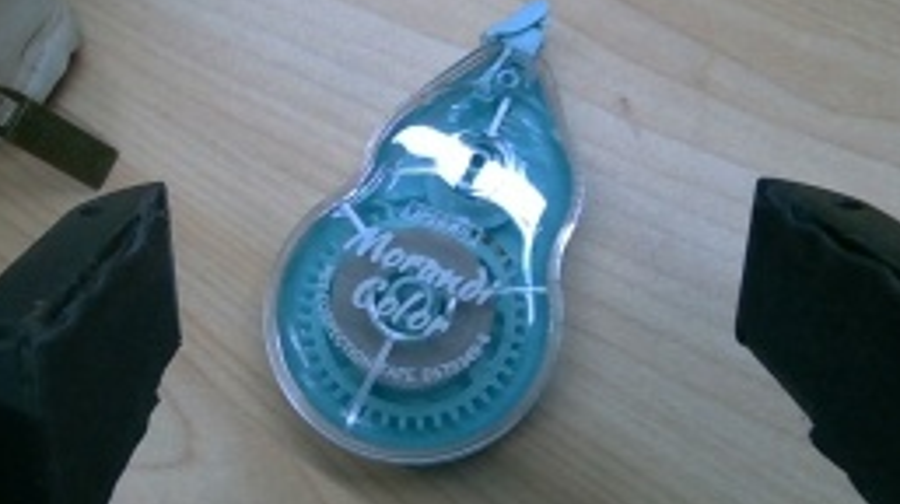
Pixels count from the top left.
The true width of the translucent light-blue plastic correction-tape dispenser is 1.8 in.
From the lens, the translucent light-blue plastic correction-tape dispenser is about 5.1 in away.
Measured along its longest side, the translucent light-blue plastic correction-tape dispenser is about 2.7 in.
